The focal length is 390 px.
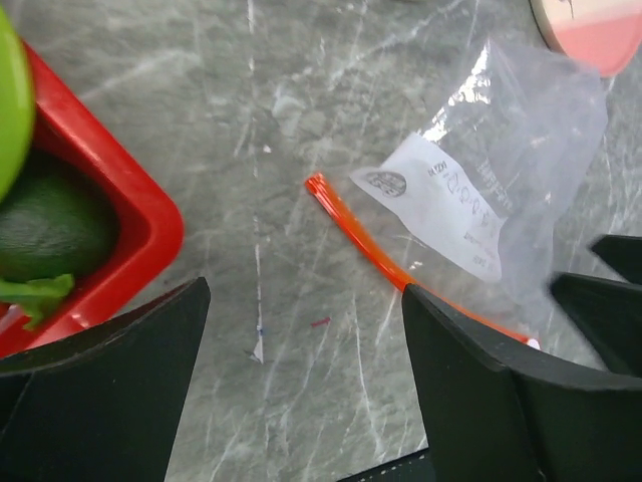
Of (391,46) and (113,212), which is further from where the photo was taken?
(391,46)

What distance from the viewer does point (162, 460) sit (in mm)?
111

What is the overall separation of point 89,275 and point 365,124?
0.711ft

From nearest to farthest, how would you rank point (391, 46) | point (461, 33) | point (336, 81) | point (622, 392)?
1. point (622, 392)
2. point (336, 81)
3. point (391, 46)
4. point (461, 33)

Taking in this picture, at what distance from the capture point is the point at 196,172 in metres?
0.247

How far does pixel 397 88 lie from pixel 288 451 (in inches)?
11.49

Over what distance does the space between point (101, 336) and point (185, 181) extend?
6.69 inches

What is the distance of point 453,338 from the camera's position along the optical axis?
9.2 centimetres

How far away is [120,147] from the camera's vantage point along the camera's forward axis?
0.159 m

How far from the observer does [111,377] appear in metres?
0.083

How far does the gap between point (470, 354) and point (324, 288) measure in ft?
0.701

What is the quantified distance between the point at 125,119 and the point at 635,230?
1.933 feet

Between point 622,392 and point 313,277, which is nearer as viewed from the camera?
point 622,392

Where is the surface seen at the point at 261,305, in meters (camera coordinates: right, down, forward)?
(-0.040, 0.043, 0.272)

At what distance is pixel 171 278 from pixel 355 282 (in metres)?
0.136

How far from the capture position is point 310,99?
0.922ft

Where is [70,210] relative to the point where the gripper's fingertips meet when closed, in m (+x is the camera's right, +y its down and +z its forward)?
(-0.102, -0.032, 0.019)

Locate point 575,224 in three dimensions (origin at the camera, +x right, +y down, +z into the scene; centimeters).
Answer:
(28.8, -2.2, 43.7)

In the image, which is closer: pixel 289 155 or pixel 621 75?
pixel 289 155

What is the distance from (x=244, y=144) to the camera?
261mm

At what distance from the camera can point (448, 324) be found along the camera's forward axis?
101 mm

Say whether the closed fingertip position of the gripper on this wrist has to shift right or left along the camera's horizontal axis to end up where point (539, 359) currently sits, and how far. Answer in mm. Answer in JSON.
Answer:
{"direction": "right", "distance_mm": 51}

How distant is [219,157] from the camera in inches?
9.98

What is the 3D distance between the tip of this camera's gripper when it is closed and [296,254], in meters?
0.134

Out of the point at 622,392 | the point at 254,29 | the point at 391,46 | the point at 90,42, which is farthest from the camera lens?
the point at 391,46

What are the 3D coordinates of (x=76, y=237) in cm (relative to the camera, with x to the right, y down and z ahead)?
(-10.6, -0.3, 17.0)

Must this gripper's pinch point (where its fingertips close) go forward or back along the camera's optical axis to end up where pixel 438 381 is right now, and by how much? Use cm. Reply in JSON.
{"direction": "back", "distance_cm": 4.6}
